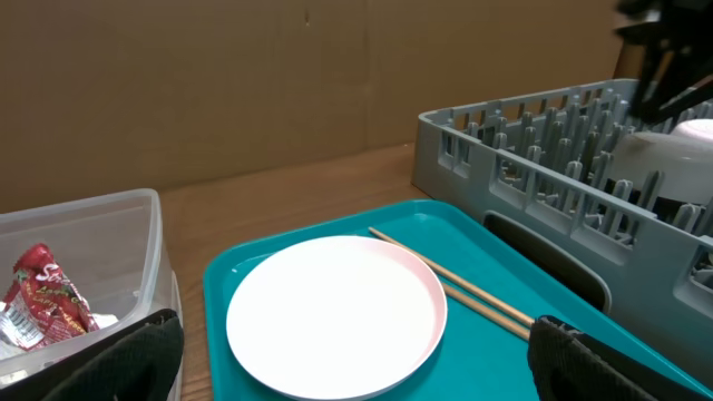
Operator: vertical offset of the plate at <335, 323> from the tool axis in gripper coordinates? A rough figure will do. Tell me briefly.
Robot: The gripper should go 0.16 m down.
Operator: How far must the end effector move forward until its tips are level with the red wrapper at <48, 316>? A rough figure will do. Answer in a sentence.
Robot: The forward distance from the fingertips along the gripper's pointing direction to the red wrapper at <48, 316> is 0.11 m.
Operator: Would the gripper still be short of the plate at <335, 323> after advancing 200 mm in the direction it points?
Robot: no
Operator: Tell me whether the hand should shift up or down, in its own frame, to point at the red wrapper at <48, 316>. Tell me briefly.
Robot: It's down.
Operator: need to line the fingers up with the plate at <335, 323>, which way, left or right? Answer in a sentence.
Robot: With respect to the fingers, the plate at <335, 323> is located on the left.
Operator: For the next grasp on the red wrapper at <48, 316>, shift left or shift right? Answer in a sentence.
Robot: To line up with the red wrapper at <48, 316>, the gripper must shift left.
